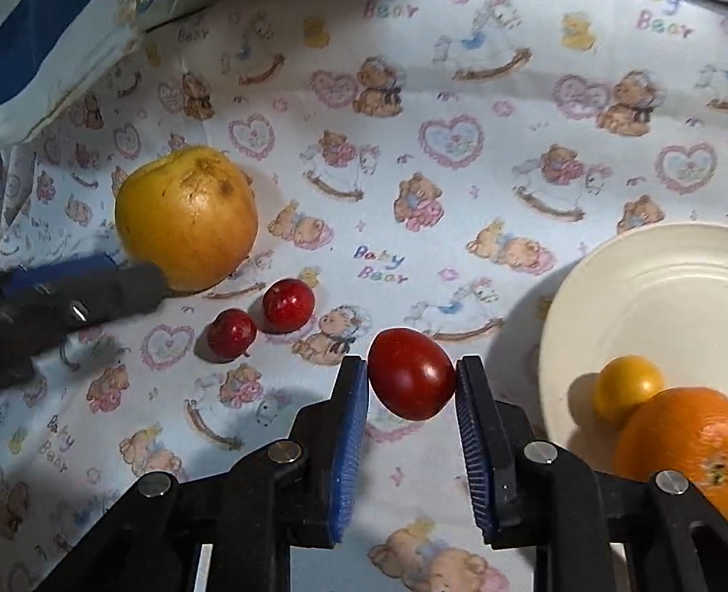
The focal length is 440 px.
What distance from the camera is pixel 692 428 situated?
9.5cm

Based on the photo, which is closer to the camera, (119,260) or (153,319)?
(153,319)

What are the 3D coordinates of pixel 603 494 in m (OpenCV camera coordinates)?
(0.045, 0.040, 0.069)

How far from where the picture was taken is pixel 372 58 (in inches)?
7.82

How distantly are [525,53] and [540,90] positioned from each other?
0.072 ft

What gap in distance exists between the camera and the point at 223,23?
212 mm

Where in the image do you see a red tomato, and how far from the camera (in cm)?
[413, 374], 11.7 cm

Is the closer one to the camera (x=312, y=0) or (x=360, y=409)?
(x=360, y=409)

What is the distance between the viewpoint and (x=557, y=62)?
0.166m

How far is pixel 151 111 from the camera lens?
0.921 ft

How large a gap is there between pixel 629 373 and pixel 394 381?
0.290ft

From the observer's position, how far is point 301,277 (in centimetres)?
24.7

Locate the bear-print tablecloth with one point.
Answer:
(483, 132)

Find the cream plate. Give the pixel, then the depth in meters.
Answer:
[696, 289], 0.174 meters

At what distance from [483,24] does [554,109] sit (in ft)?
0.184

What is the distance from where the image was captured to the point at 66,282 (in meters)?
0.111

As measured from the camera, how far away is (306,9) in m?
0.192

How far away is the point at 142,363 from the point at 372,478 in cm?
14.5

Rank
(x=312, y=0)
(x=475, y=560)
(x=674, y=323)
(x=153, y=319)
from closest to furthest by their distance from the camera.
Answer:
(x=475, y=560), (x=674, y=323), (x=312, y=0), (x=153, y=319)

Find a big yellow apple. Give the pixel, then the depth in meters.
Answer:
[189, 226], 0.215 meters

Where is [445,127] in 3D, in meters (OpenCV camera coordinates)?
(0.043, -0.090, 0.218)
